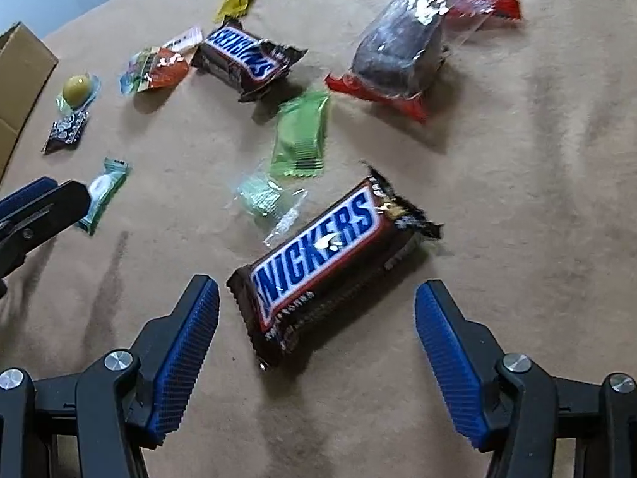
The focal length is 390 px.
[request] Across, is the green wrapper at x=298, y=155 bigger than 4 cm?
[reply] No
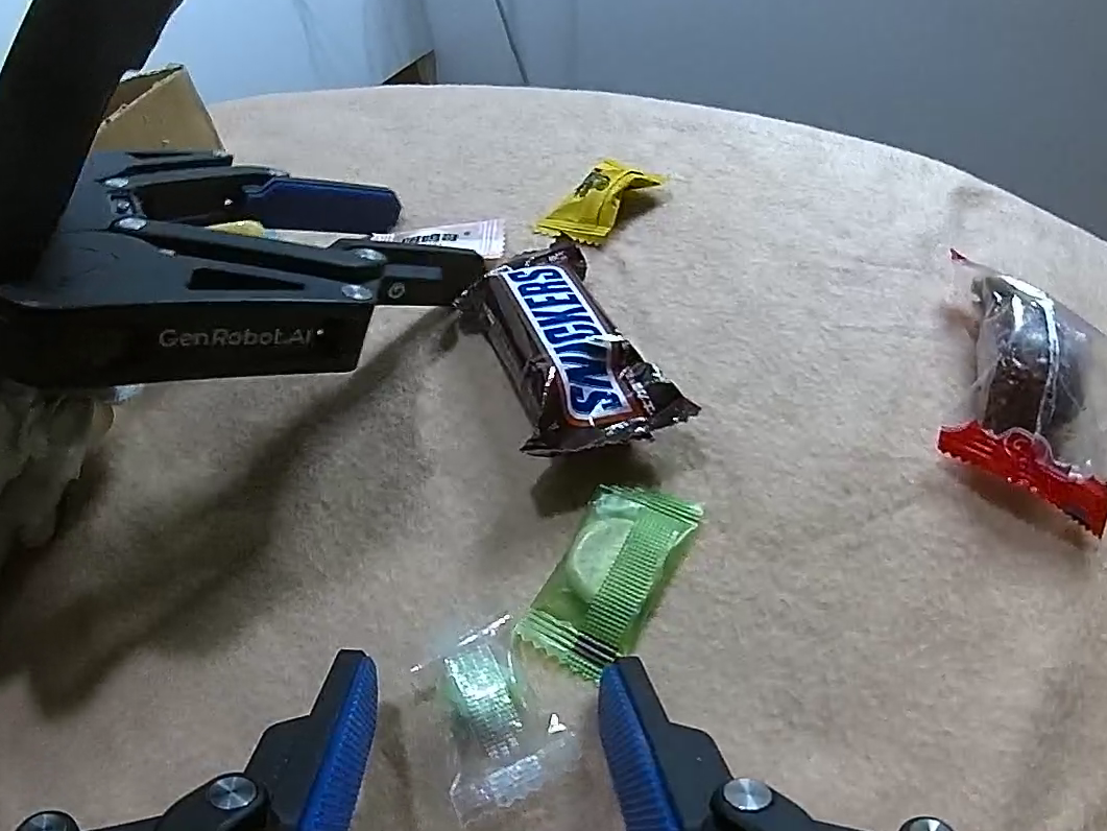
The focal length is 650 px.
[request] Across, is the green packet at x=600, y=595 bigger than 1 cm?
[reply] Yes
